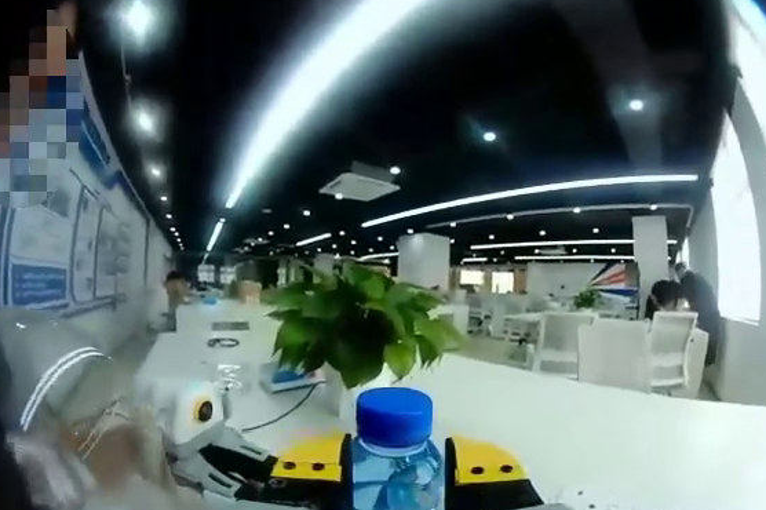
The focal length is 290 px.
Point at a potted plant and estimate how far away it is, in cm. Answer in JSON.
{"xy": [363, 325], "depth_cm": 49.0}
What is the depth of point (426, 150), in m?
3.158
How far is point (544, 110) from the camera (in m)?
2.107
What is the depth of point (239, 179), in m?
3.591
